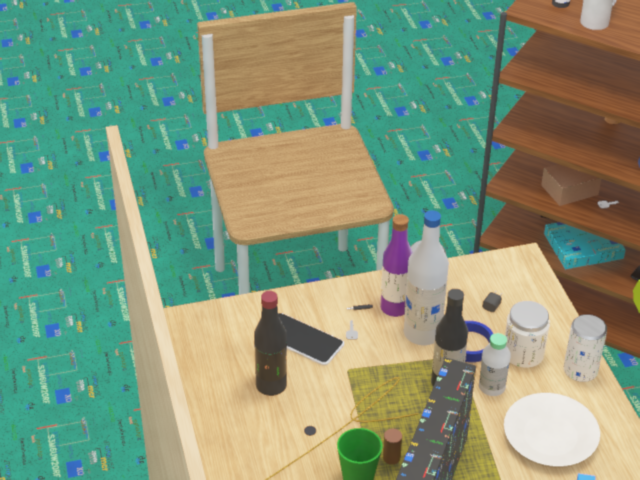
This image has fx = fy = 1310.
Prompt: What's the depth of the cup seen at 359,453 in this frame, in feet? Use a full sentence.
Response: Relative to the camera, the cup seen at 359,453 sits at a depth of 7.6 feet.

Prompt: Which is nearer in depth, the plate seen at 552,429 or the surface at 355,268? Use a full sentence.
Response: Between the plate seen at 552,429 and the surface at 355,268, the lens is nearest to the plate seen at 552,429.

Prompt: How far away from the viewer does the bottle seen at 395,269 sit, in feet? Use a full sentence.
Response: In this image, the depth of the bottle seen at 395,269 is roughly 8.4 feet.

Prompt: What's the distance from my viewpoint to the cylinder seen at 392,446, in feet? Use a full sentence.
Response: Seen from the camera, the cylinder seen at 392,446 lies at a depth of 7.6 feet.

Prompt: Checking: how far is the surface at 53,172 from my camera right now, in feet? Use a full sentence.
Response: Looking through the camera, the surface at 53,172 is about 14.0 feet away.

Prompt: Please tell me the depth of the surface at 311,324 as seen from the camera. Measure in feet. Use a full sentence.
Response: The surface at 311,324 appears at a camera distance of 8.6 feet.

